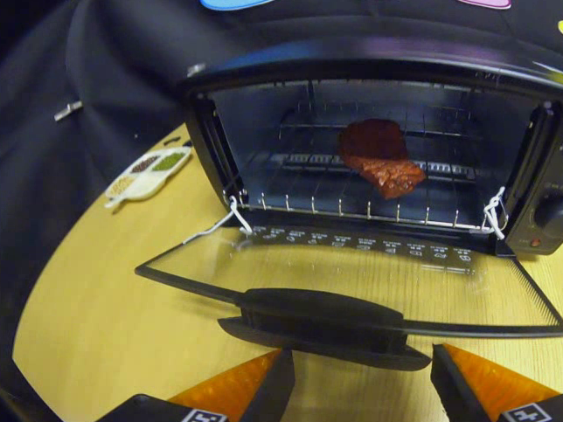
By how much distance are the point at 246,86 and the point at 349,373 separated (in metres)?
0.242

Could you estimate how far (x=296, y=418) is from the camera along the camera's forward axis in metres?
0.151

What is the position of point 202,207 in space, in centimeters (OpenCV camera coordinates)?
(-10.7, -0.7, 37.3)

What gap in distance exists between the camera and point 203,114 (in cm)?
21.3

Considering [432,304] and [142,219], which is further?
[142,219]

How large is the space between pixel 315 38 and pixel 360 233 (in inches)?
21.25

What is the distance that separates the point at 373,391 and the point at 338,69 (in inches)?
9.56

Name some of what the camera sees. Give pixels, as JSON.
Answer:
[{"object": "wooden bench", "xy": [97, 330]}, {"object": "reddish-brown food", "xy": [381, 158]}, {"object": "wire rack", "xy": [351, 204]}, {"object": "door handle", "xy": [324, 326]}]

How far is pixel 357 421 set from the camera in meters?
0.138

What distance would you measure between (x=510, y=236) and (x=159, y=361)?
0.338 m

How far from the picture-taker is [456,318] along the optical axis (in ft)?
0.587

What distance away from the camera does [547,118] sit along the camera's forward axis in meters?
0.108

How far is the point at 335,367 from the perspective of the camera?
0.176m

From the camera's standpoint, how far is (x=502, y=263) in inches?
8.04

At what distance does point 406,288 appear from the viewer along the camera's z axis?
212mm

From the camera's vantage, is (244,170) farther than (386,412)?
Yes

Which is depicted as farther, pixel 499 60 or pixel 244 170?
pixel 244 170

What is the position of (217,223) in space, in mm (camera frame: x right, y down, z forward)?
(-75, 15, 326)
